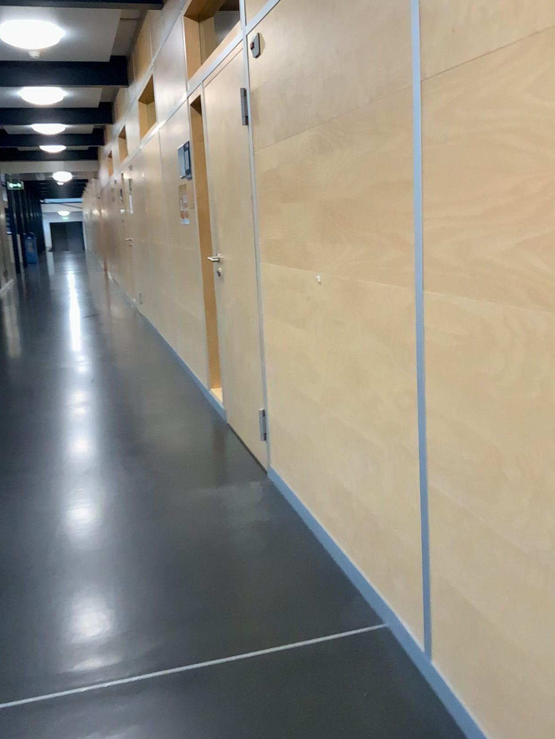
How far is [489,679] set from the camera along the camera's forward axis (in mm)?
1681

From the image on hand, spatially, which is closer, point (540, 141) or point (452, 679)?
point (540, 141)

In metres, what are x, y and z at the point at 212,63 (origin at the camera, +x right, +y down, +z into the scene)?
(-0.35, -1.62, 3.73)

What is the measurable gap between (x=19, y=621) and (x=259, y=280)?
5.82 feet

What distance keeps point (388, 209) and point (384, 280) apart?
200 mm

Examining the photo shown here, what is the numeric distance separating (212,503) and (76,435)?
4.47 ft

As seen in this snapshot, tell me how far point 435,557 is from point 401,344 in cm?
57

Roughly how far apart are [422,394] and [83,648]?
129 centimetres

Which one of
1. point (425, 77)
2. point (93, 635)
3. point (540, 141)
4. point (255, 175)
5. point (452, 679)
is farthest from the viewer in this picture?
point (255, 175)

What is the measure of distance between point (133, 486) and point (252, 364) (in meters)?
0.85

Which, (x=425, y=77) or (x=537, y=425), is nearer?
(x=537, y=425)

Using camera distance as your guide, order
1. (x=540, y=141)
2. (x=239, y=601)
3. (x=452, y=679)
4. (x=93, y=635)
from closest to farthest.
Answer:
(x=540, y=141) → (x=452, y=679) → (x=93, y=635) → (x=239, y=601)

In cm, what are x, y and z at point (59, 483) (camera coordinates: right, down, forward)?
(-107, 56, 357)

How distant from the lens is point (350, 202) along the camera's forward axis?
7.12 feet

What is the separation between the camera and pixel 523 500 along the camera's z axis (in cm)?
146

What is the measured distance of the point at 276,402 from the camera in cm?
328

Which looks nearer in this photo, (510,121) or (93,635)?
(510,121)

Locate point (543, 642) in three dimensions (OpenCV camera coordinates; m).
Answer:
(0.53, 0.54, 1.45)

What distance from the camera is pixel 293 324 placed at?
2905 millimetres

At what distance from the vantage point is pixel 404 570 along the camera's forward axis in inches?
82.7

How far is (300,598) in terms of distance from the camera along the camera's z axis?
2.45 m

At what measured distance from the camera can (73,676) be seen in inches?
82.5

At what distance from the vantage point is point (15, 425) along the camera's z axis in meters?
4.55
